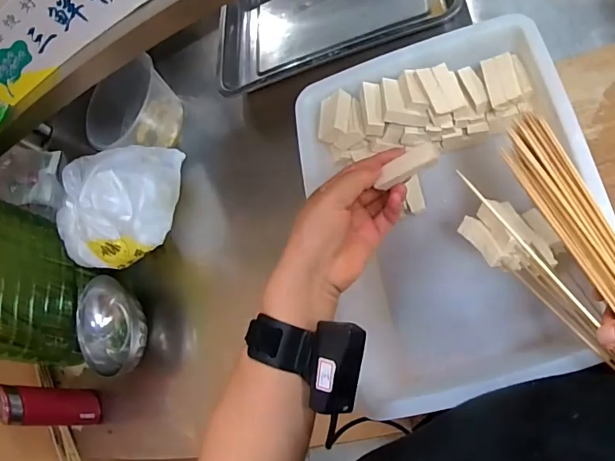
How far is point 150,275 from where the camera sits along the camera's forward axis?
782 mm

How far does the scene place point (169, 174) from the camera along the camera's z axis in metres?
0.72

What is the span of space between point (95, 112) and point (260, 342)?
0.58 meters

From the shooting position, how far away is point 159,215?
698 mm

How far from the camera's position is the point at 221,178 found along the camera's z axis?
0.78 meters

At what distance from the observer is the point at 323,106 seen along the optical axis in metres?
0.53

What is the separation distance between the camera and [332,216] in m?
0.39

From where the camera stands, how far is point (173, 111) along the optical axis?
31.14 inches

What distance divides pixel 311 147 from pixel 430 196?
143 millimetres

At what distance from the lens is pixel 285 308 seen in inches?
14.69

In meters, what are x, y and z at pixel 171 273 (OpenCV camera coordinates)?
(-0.227, 0.074, 0.782)

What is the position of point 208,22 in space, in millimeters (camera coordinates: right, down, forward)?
(-195, -345, 798)

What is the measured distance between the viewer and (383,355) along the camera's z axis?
0.51 m

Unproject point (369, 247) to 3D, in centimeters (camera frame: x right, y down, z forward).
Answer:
(5.3, 1.4, 41.7)
